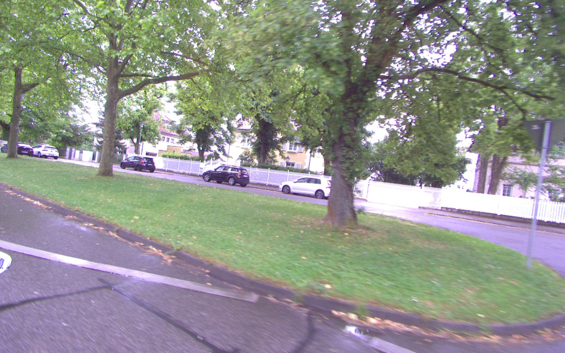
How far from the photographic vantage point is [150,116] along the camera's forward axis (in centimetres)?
3859

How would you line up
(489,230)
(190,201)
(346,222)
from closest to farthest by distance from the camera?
(346,222) → (190,201) → (489,230)

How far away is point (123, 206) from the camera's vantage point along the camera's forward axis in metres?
8.58

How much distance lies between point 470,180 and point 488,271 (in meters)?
23.7

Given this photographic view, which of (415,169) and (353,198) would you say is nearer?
(353,198)

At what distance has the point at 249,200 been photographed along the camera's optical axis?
472 inches

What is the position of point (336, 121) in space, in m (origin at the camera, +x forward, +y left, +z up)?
(7.74, -1.41, 1.60)

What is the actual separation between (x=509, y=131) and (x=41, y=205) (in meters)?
13.2

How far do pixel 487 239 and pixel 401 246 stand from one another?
5655mm

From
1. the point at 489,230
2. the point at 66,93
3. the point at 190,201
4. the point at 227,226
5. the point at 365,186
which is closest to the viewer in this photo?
the point at 227,226

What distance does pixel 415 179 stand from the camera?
33368 millimetres

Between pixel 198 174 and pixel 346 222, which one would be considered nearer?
pixel 346 222

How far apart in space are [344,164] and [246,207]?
12.5 feet

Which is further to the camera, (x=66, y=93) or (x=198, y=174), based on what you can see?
(x=198, y=174)

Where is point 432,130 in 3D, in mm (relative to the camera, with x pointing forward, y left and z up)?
(9164, -4695, 1643)

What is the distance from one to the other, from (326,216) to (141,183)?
32.7ft

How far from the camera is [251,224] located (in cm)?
750

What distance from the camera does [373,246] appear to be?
659 centimetres

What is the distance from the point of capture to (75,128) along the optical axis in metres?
46.5

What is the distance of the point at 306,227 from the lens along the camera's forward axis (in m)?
7.41

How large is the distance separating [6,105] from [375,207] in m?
36.5

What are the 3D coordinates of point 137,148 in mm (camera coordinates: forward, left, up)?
(38776, 19534, 4565)

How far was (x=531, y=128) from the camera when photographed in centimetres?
617
